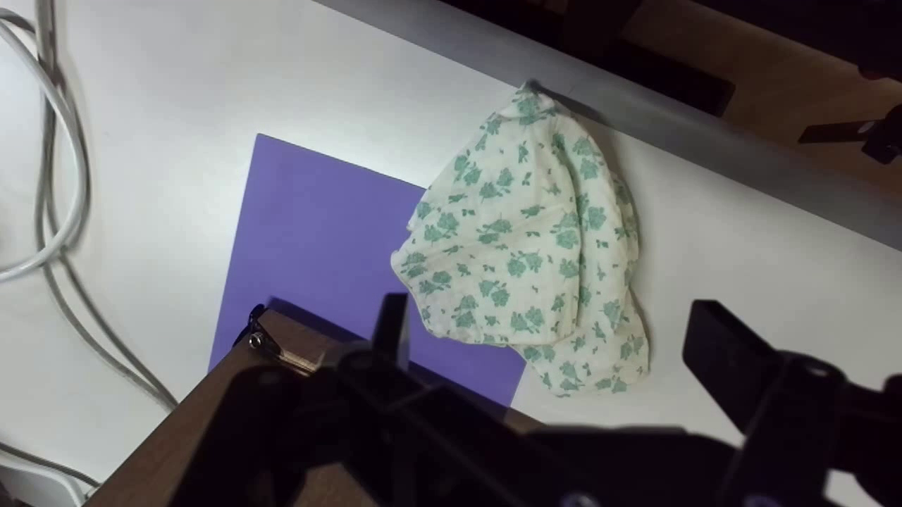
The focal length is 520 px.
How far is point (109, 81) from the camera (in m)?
0.419
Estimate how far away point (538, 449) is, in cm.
8.0
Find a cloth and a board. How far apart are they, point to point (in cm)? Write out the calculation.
Cloth: at (507, 246), depth ≈ 36.7 cm
Board: at (175, 436), depth ≈ 34.0 cm
Offset across the image ≈ 25.4 cm
Depth offset = 36.7 - 34.0 = 2.7 cm
Straight-line distance = √(offset across the image² + depth offset²) = √(25.4² + 2.7²) = 25.5 cm
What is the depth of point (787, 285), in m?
0.376
